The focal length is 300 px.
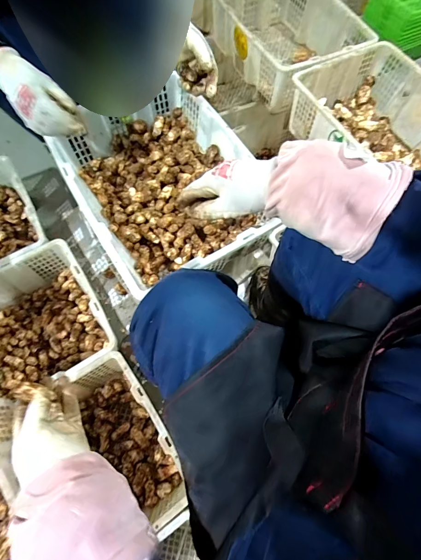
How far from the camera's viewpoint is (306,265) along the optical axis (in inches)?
17.48

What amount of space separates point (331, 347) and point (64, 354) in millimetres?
701

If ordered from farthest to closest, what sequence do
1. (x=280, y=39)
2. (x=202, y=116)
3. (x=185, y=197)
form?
(x=280, y=39), (x=202, y=116), (x=185, y=197)

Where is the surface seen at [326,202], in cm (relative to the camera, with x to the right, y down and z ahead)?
(12.4, -8.3, 31.9)

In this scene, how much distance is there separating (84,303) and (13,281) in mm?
202

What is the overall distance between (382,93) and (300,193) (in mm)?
934

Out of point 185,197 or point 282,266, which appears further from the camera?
point 282,266

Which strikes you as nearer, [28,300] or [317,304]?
[317,304]

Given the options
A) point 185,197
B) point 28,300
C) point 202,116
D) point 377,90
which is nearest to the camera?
point 185,197

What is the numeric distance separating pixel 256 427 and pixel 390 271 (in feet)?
0.739

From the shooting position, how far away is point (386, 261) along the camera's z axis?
1.069ft

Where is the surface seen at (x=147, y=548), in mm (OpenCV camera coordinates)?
(-61, 259, 286)

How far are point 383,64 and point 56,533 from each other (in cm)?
130.3

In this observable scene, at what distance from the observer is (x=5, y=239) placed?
87.4cm

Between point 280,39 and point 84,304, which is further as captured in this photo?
point 280,39

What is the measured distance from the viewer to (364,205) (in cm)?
31.0

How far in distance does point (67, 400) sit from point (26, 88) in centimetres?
51.3

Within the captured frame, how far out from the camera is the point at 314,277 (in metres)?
0.438

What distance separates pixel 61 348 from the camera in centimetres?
81.1

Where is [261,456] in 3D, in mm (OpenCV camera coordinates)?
(51, 179, 300)

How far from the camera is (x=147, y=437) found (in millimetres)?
740

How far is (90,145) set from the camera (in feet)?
2.419

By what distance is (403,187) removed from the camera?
1.000 feet
